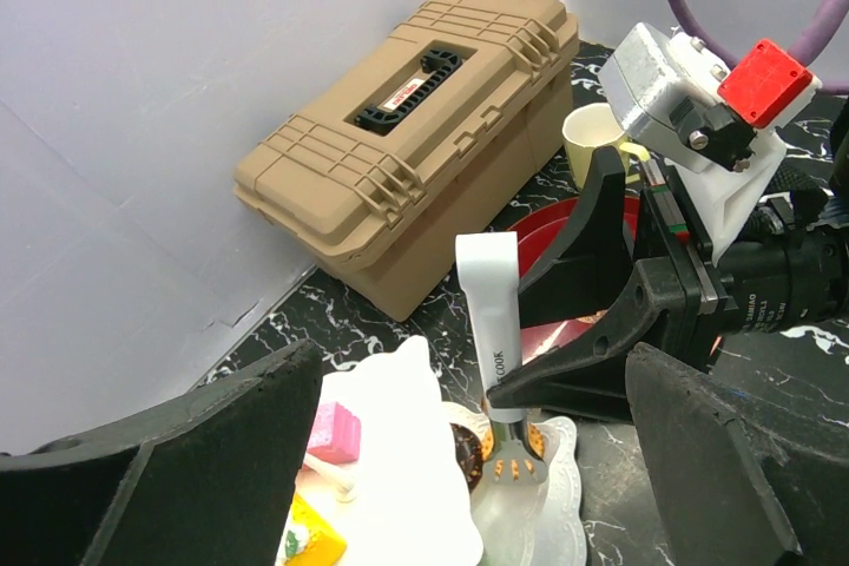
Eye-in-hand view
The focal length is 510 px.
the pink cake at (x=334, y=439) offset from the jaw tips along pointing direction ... 40 millimetres
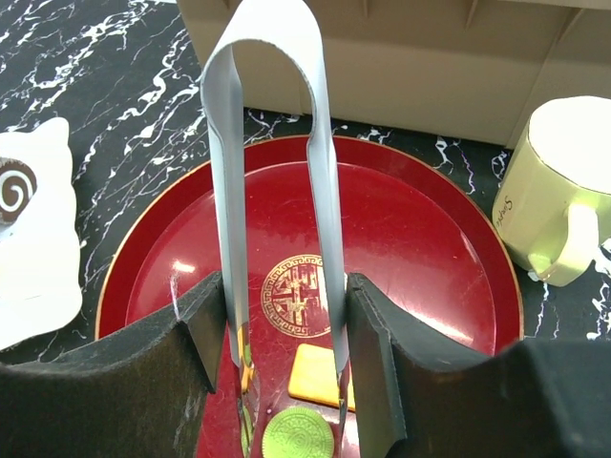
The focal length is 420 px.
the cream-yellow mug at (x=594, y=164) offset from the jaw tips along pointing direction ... 98 millimetres
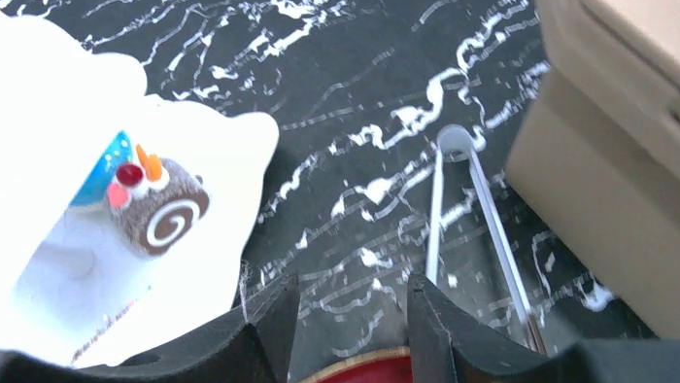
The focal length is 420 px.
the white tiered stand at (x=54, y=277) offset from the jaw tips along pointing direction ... 80 millimetres
